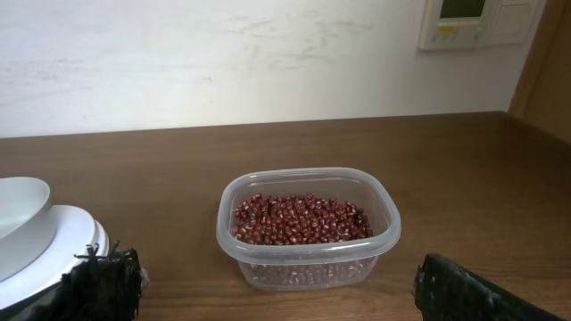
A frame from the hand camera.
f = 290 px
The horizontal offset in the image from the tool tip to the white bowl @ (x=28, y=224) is 21.7 cm to the left.
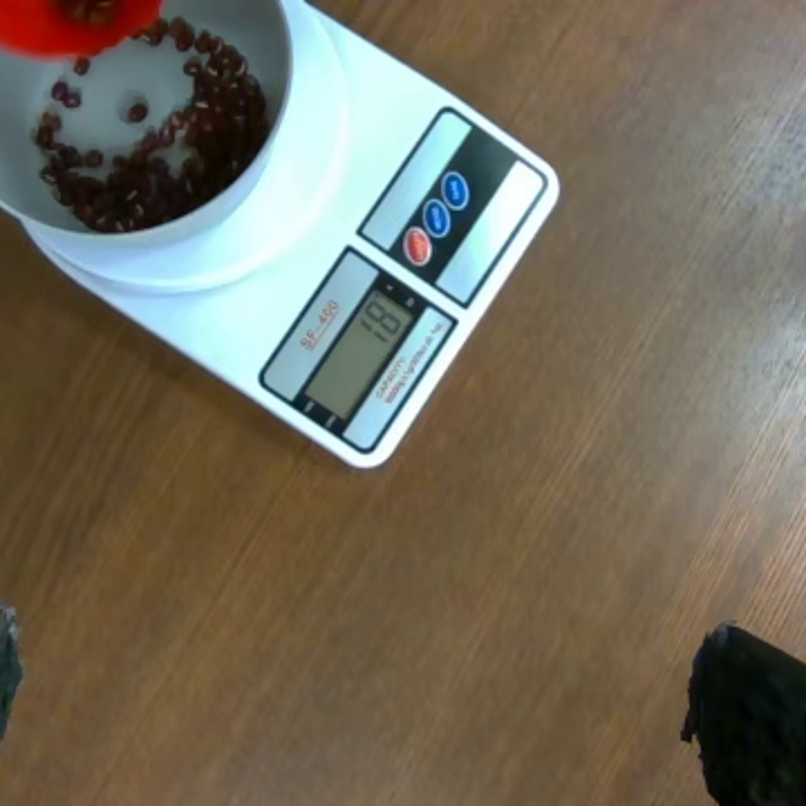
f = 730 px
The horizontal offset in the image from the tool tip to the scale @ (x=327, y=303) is 1.5 cm to the left.
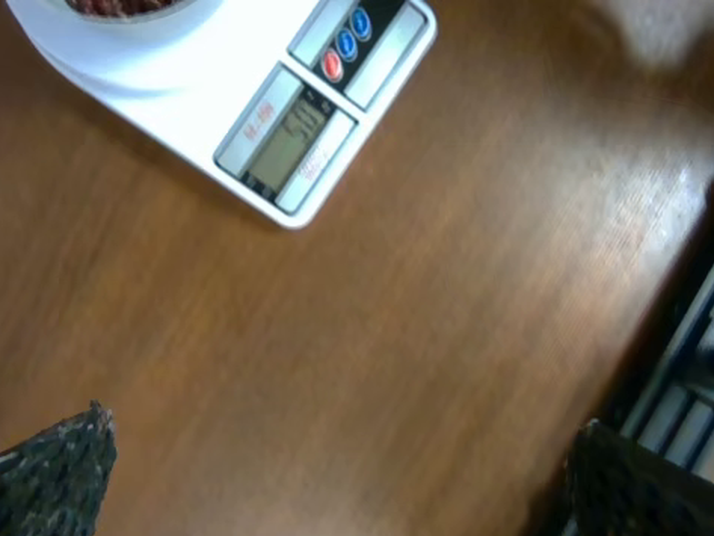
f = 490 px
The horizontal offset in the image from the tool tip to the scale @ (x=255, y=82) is 5.1 cm to the left.
